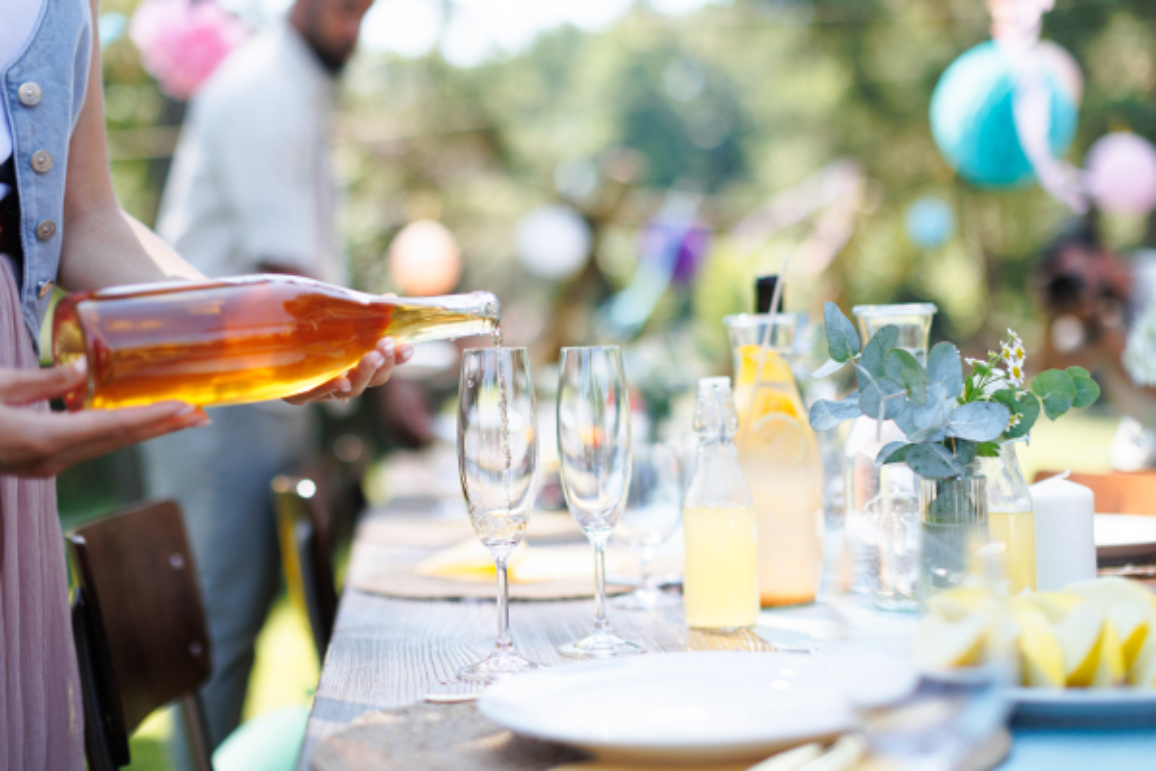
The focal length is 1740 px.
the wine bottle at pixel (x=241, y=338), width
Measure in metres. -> I'd estimate 0.08 m.
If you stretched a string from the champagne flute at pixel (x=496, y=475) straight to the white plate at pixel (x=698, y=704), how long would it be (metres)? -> 0.26 m
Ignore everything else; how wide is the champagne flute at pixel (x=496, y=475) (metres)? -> The champagne flute at pixel (x=496, y=475): about 0.05 m.
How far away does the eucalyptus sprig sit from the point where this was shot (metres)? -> The eucalyptus sprig sits about 1.23 m away.
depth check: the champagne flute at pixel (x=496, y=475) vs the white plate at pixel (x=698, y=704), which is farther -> Looks like the champagne flute.
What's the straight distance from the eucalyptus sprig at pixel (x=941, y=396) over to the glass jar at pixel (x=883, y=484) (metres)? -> About 0.15 m, straight-line.
